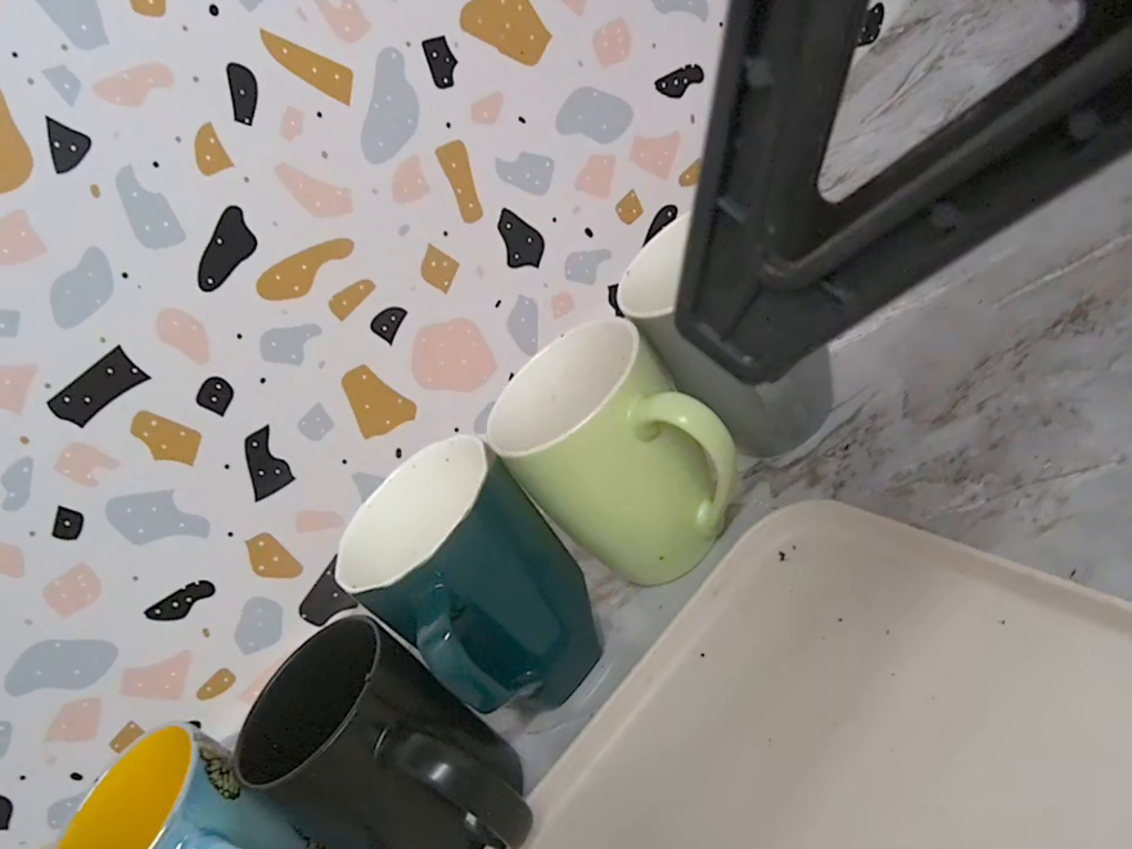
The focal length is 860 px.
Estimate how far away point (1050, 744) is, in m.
0.271
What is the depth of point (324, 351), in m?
0.580
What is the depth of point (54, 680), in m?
0.550
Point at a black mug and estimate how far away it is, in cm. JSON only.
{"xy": [366, 749], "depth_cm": 33.1}
